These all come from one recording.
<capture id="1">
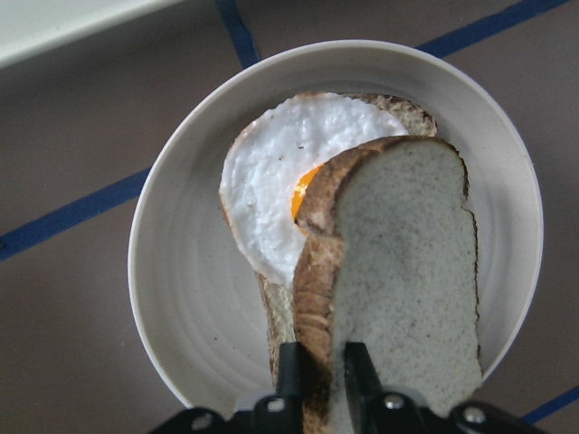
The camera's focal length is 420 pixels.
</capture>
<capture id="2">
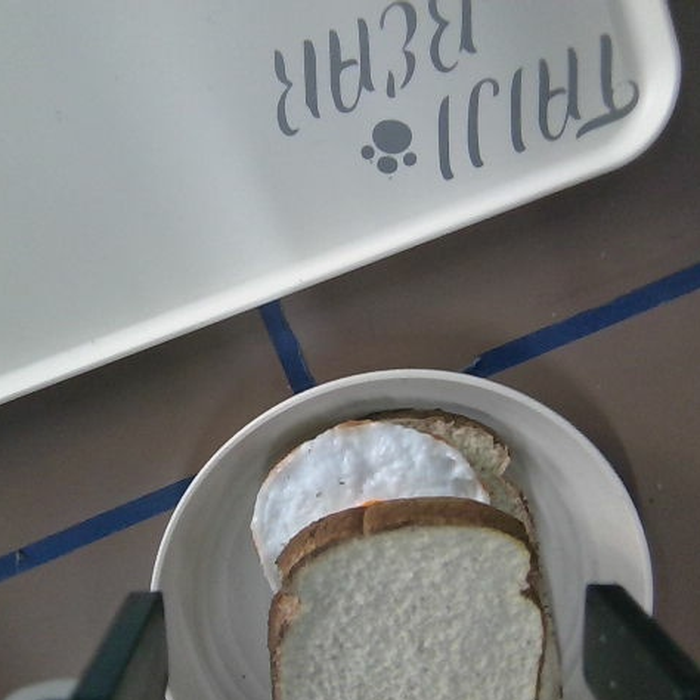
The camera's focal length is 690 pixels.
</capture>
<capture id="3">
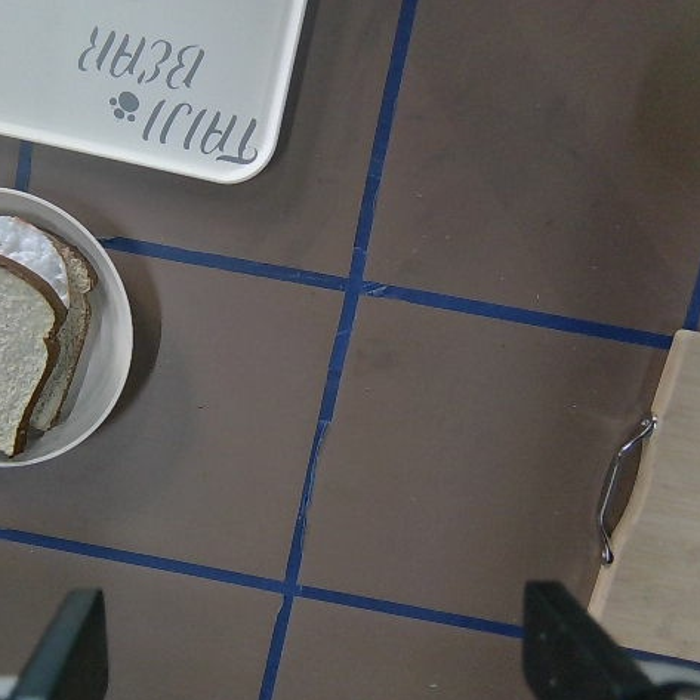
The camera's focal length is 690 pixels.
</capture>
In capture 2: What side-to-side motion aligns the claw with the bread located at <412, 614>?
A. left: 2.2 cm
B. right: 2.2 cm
B
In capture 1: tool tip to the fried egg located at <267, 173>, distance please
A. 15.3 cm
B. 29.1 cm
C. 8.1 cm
C
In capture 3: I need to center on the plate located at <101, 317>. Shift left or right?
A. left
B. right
A
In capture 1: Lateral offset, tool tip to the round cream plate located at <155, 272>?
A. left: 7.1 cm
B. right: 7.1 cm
A
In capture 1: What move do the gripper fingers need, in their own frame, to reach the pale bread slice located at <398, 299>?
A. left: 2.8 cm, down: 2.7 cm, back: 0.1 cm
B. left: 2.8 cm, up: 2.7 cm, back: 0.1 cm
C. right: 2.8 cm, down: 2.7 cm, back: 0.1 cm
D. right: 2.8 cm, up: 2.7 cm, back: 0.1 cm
D
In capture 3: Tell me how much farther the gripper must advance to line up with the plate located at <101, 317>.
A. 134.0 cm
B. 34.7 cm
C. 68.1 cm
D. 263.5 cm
B
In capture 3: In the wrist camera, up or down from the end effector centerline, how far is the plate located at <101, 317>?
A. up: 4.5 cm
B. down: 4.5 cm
A
